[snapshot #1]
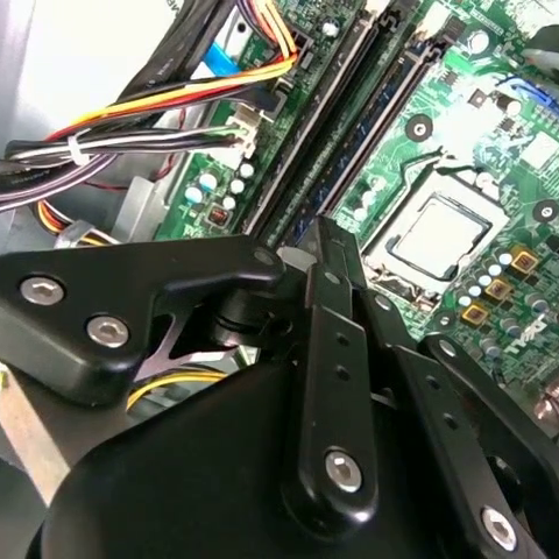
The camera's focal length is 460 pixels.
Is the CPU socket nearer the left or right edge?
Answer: Right
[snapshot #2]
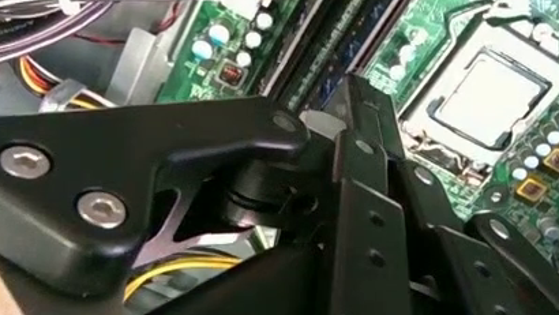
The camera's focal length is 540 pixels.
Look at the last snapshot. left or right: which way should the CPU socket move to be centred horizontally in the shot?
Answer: Left
